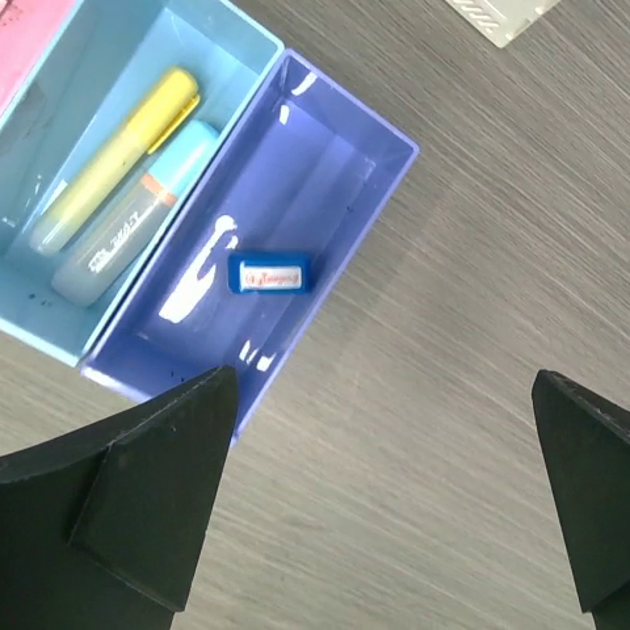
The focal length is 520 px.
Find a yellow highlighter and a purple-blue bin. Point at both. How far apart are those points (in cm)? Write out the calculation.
Yellow highlighter: at (172, 99), depth ≈ 25.7 cm
Purple-blue bin: at (306, 171), depth ≈ 29.8 cm
Gap in the image plane ≈ 6.6 cm
Depth gap = 29.8 - 25.7 = 4.1 cm
Total distance = √(gap in the image plane² + depth gap²) = √(6.6² + 4.1²) = 7.8 cm
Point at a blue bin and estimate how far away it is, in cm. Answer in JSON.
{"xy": [114, 46], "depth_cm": 24.7}
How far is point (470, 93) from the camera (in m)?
0.32
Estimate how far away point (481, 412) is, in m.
0.35
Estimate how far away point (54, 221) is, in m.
0.26
